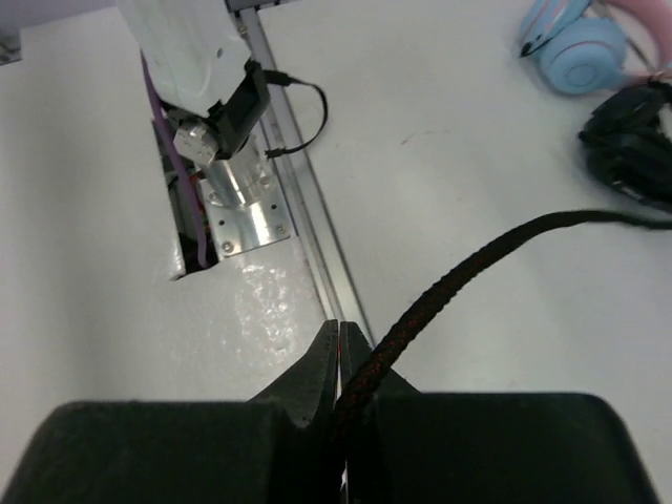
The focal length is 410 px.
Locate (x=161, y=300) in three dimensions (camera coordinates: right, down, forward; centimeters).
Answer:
(-18.9, 4.8, 43.1)

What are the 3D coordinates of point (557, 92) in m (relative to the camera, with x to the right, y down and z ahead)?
(0.269, -0.202, 0.509)

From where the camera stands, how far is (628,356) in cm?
41.5

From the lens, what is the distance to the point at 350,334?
0.417 feet

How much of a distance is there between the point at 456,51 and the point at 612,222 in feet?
0.926

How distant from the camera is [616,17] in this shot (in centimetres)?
54.1

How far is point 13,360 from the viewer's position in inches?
16.34

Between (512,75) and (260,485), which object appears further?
(512,75)

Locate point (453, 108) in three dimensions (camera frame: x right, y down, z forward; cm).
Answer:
(13.7, -17.9, 50.3)

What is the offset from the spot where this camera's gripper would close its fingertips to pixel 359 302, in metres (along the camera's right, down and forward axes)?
(0.021, 0.027, 0.285)

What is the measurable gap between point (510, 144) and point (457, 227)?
0.420 ft

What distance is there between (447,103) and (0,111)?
0.547m

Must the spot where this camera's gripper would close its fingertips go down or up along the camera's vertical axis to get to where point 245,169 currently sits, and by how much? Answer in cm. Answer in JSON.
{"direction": "up", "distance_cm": 11.0}

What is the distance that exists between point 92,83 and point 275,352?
407 millimetres

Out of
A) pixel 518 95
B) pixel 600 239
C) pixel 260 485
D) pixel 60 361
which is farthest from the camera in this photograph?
pixel 518 95

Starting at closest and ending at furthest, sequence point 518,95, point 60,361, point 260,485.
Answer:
1. point 260,485
2. point 60,361
3. point 518,95

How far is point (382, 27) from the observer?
539 mm

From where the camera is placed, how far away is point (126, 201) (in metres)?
0.465

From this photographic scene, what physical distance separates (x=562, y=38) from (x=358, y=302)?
37.7 centimetres

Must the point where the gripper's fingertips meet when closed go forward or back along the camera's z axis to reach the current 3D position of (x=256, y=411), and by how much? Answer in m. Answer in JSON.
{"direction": "back", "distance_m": 0.115}

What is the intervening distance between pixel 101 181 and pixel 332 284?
0.962ft

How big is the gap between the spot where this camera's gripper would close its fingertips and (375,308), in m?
0.287

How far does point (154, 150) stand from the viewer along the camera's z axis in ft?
1.584

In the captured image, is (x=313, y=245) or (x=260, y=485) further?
(x=313, y=245)

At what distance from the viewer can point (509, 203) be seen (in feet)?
1.528

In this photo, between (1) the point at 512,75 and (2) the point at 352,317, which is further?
(1) the point at 512,75

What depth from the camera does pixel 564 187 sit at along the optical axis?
471 millimetres
